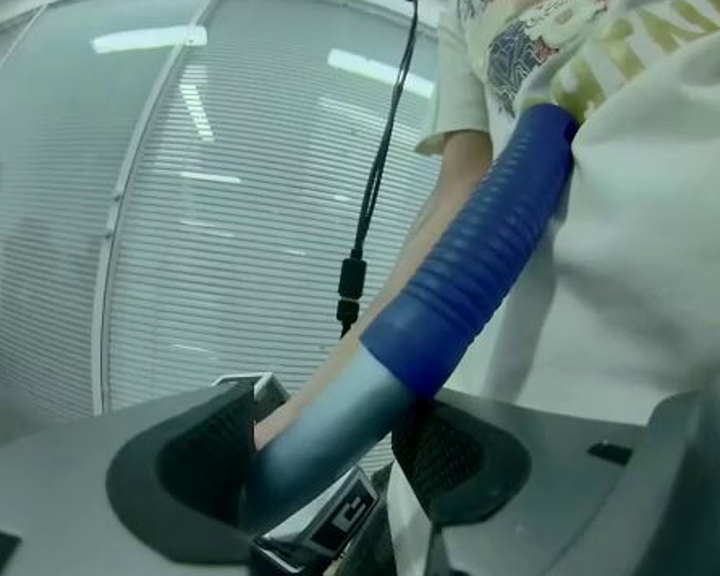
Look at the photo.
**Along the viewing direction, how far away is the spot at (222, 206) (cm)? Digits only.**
63.4

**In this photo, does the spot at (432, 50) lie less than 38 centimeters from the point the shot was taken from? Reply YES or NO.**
NO

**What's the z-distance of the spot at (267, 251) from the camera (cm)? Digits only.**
68.9

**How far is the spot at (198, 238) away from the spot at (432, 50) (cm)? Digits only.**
142.1

